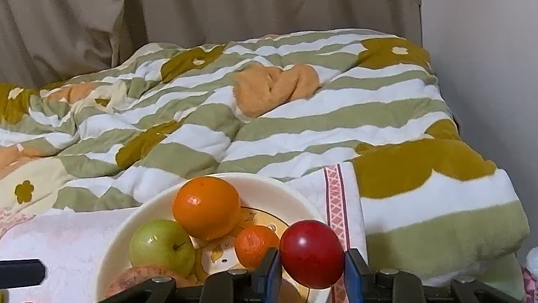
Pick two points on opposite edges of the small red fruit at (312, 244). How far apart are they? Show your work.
Physical size ≈ 2.8 cm
Edge pixels: (312, 220), (312, 288)
Size in pixels = 288 - 220 = 68 px
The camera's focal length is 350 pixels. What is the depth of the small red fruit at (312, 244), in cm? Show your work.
Depth = focal length * physical size / size in pixels = 350 * 2.8 / 68 = 14.4 cm
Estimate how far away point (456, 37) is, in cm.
90.2
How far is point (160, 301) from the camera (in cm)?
8.0
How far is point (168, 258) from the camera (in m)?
0.238
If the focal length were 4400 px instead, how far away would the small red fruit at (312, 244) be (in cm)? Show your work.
Depth = focal length * physical size / size in pixels = 4400 * 2.8 / 68 = 181.2 cm
